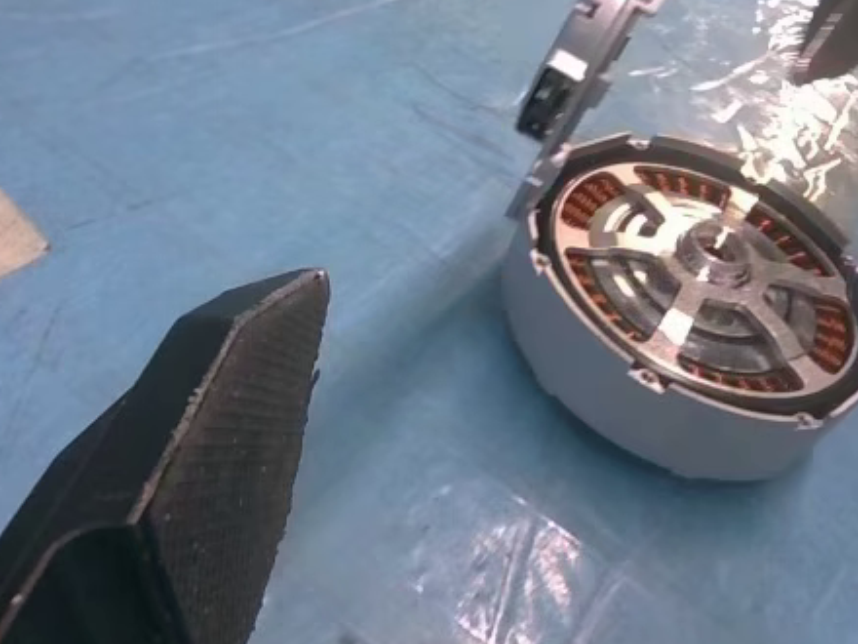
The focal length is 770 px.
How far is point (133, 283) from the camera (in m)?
0.167
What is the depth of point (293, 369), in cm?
9.0
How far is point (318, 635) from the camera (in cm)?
12.5
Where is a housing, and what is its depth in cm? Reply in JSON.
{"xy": [638, 401], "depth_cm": 15.0}
